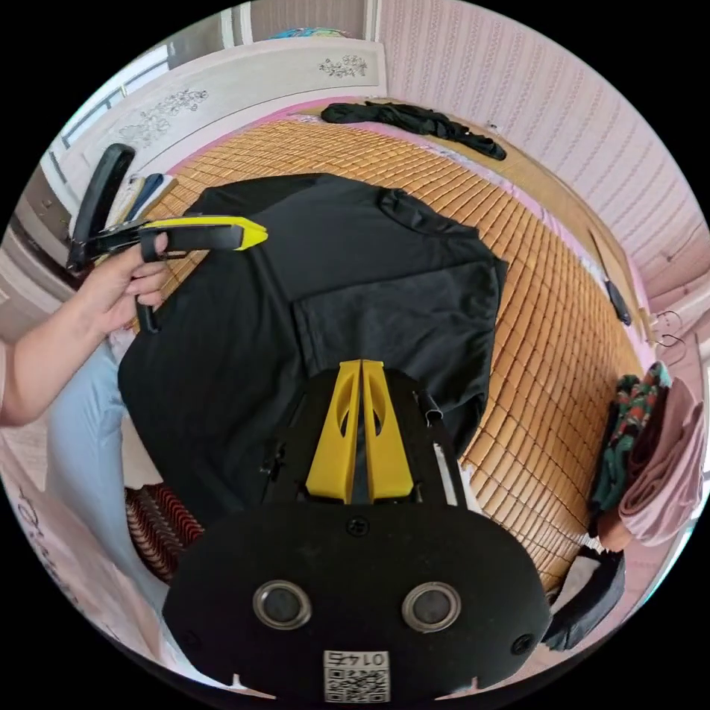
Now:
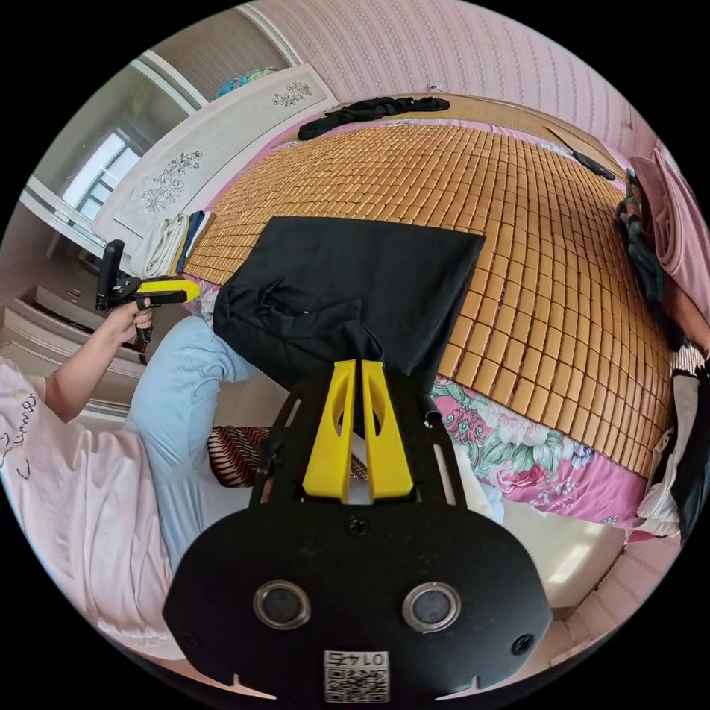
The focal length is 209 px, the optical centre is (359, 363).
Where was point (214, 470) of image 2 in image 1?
[136, 550]
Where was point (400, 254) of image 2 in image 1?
hidden
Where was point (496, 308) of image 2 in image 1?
hidden
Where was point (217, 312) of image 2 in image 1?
[124, 372]
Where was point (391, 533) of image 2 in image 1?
on the gripper
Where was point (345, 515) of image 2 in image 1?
on the gripper
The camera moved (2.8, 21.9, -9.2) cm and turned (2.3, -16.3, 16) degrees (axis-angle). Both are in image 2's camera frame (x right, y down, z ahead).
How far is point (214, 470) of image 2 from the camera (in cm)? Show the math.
Match in image 1: (136, 550)
Lens distortion: too large to triangulate
Estimated depth ≈ 28.7 cm
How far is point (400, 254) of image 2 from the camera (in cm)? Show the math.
Match in image 1: hidden, so can't triangulate
Estimated depth ≈ 26.8 cm
